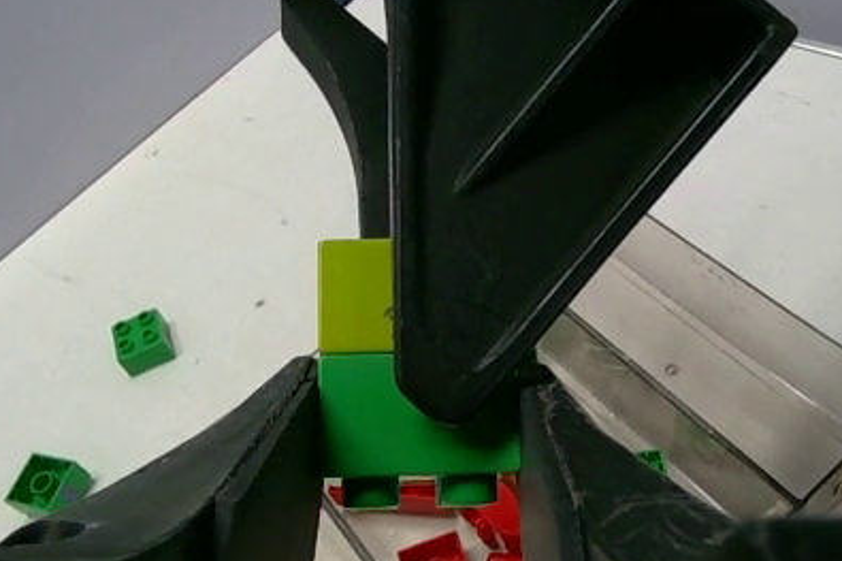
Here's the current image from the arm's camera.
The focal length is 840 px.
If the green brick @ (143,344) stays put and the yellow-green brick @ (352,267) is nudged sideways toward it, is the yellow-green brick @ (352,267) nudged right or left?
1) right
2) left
2
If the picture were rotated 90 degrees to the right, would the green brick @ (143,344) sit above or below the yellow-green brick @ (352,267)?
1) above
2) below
1
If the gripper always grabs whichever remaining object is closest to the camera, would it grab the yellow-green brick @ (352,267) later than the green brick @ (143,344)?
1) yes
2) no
2
